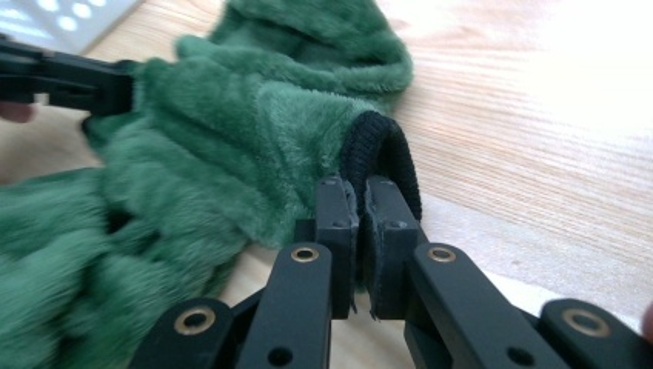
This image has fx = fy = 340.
- What's the 3D distance point <251, 189> to point <430, 251>?
[A] 16.0cm [B] 8.4cm
- B
- Say the depth of point <472, 317>.
[A] 5.5cm [B] 2.0cm [C] 3.3cm
- A
- How far is point <293, 320> from me, looking through this camera?
[A] 5.5cm [B] 2.9cm
- A
- Of point <430, 251> and point <431, 145>, which lies nearer to the camera?
[A] point <431, 145> [B] point <430, 251>
- B
- Which is further into the scene, point <441, 351> or point <314, 180>?
[A] point <314, 180> [B] point <441, 351>
- A
- How much distance separates the camera from point <251, 189>?
[A] 4.0cm [B] 9.1cm [C] 13.7cm [D] 6.1cm
- C
